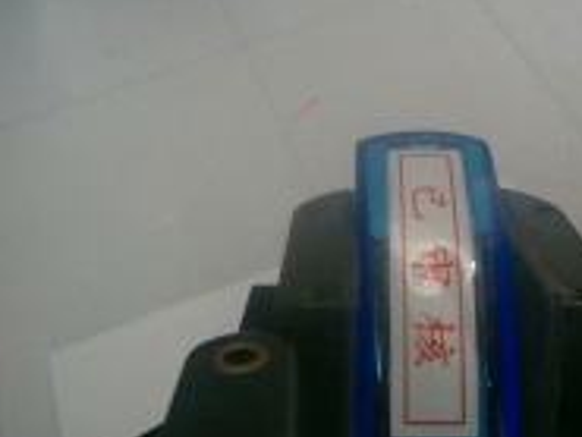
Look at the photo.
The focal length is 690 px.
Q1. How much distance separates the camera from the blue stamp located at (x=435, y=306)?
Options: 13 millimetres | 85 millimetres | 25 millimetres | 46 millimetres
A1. 85 millimetres

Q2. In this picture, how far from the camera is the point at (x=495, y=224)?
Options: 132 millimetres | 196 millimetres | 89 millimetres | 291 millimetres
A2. 89 millimetres

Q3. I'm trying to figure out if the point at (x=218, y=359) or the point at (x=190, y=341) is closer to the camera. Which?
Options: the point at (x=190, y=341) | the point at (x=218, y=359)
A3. the point at (x=218, y=359)

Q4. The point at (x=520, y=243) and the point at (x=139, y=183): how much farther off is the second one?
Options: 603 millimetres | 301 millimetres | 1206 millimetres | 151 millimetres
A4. 151 millimetres

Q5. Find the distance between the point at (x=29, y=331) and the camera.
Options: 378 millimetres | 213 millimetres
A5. 213 millimetres

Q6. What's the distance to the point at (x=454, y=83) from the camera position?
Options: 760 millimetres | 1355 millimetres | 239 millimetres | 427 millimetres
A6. 239 millimetres

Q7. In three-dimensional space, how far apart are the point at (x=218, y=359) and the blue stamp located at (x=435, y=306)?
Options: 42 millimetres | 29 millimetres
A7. 29 millimetres

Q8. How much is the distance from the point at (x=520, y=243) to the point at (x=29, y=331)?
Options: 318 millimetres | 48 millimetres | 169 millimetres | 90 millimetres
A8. 169 millimetres

